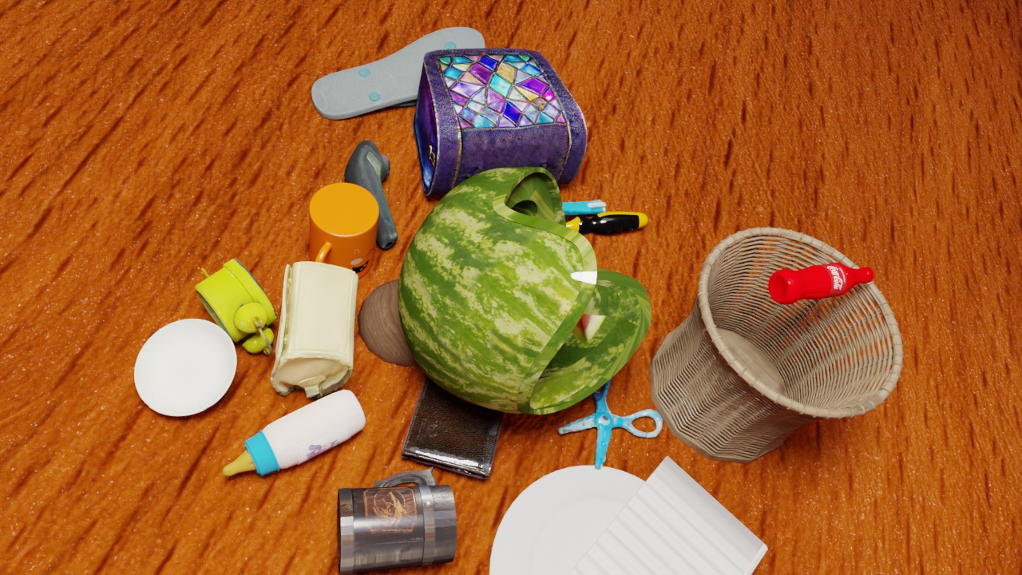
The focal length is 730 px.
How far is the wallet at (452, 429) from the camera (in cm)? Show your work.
Opposite edges: (411, 418), (497, 444)
Real size parallel to the image plane ~ 9.9 cm
Apparent size = sqrt((497 - 411)**2 + (444 - 418)**2) = 90 px
Distance from the camera = focal length * real size / apparent size = 730 * 9.9 / 90 = 80.3 cm
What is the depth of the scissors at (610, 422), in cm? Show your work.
Opposite edges: (653, 409), (596, 468)
Real size parallel to the image plane ~ 9.6 cm
Apparent size = sqrt((653 - 596)**2 + (468 - 409)**2) = 82 px
Distance from the camera = focal length * real size / apparent size = 730 * 9.6 / 82 = 85.5 cm
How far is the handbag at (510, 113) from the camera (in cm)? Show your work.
Opposite edges: (412, 123), (585, 123)
Real size parallel to the image plane ~ 23.2 cm
Apparent size = 585 - 412 = 173 px
Distance from the camera = focal length * real size / apparent size = 730 * 23.2 / 173 = 97.9 cm
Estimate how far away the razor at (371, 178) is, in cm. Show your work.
Opposite edges: (368, 140), (381, 249)
Real size parallel to the image plane ~ 14.1 cm
Apparent size = sqrt((381 - 368)**2 + (249 - 140)**2) = 110 px
Distance from the camera = focal length * real size / apparent size = 730 * 14.1 / 110 = 93.6 cm
